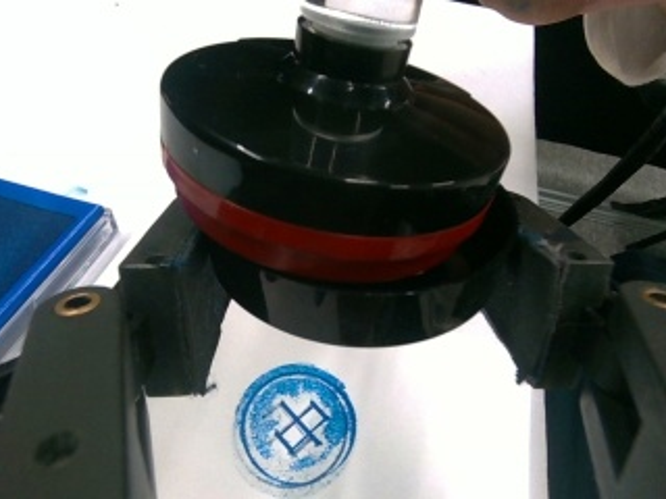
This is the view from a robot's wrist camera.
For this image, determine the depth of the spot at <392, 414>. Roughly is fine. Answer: 16 centimeters
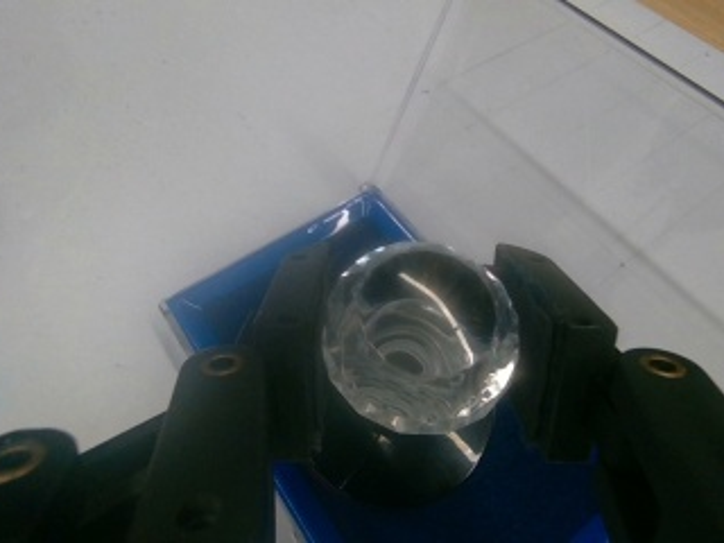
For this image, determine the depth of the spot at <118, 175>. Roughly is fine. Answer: 21 centimeters
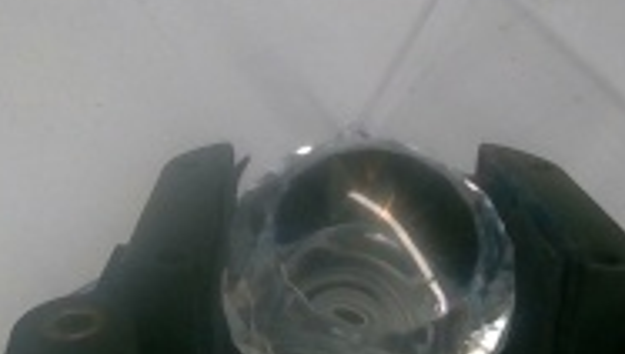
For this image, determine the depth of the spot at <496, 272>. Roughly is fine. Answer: 9 centimeters
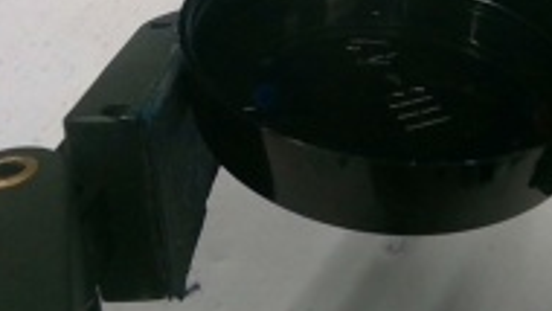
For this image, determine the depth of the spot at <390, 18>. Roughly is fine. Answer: 9 centimeters
